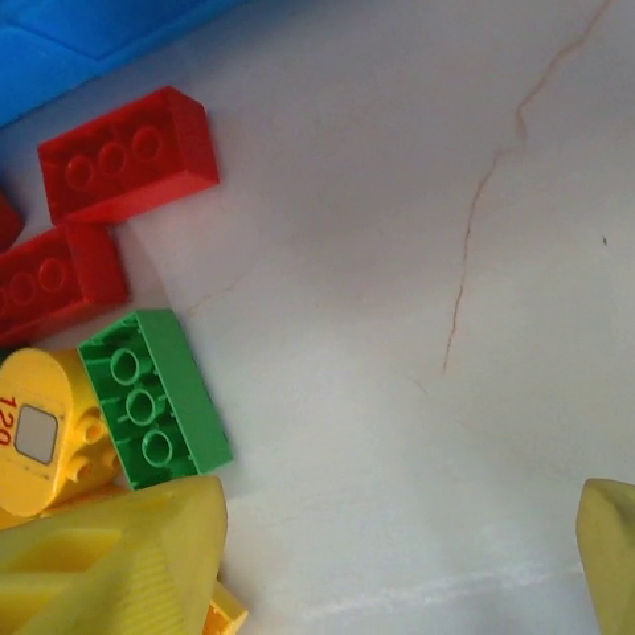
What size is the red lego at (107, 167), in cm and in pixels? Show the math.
True size ≈ 6.7 cm
Endpoints: (46, 191), (210, 128)
Apparent size = √((210 − 46)² + (191 − 128)²) = 176 px
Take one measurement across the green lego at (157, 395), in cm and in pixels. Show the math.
True size ≈ 3.8 cm
Endpoints: (104, 416), (204, 378)
Apparent size = √((204 − 104)² + (416 − 378)²) = 107 px
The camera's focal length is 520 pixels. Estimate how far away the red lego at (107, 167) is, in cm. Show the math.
Depth = focal length × true size ÷ apparent size = 520 × 6.7 ÷ 176 = 19.8 cm
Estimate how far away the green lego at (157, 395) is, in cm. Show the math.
Depth = focal length × true size ÷ apparent size = 520 × 3.8 ÷ 107 = 18.5 cm
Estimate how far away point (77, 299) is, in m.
0.192
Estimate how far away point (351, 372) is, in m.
0.184
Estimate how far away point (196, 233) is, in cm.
20.2
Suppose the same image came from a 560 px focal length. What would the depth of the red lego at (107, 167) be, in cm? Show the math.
Depth = focal length × true size ÷ apparent size = 560 × 6.7 ÷ 176 = 21.3 cm
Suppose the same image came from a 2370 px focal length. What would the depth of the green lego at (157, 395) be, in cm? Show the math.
Depth = focal length × true size ÷ apparent size = 2370 × 3.8 ÷ 107 = 84.2 cm
